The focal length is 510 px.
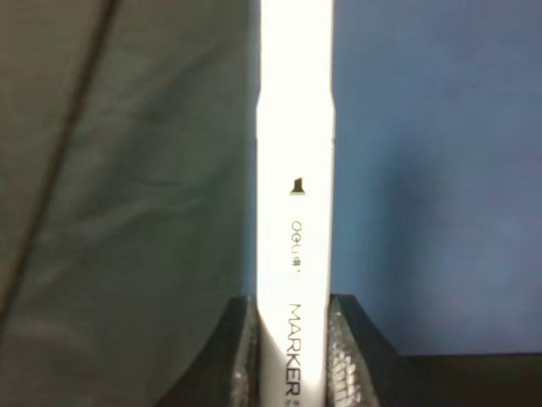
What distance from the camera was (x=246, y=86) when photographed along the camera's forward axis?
0.783 ft

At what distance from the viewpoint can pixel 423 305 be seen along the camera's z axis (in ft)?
0.771

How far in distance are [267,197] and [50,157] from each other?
168 millimetres

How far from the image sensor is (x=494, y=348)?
23.8 centimetres

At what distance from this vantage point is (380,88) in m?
0.228

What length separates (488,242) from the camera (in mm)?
235

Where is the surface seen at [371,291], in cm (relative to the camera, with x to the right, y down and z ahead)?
(4.4, 3.9, 23.3)

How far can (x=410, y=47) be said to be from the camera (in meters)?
0.228

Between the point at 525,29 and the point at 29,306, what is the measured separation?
0.831ft

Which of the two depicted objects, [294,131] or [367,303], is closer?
[294,131]

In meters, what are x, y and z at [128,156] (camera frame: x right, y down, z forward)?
(-0.066, -0.022, 0.236)

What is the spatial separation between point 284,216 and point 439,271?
15.8cm

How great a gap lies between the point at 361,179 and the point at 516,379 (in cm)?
11.6

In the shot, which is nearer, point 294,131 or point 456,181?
point 294,131

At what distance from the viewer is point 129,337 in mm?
239

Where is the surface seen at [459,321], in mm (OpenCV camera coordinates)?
(85, 53, 237)

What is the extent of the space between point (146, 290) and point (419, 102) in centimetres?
15.0

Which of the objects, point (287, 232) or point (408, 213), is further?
point (408, 213)

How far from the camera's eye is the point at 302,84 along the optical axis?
95 mm

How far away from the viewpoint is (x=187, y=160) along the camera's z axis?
0.789ft

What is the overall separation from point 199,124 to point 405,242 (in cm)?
10.8
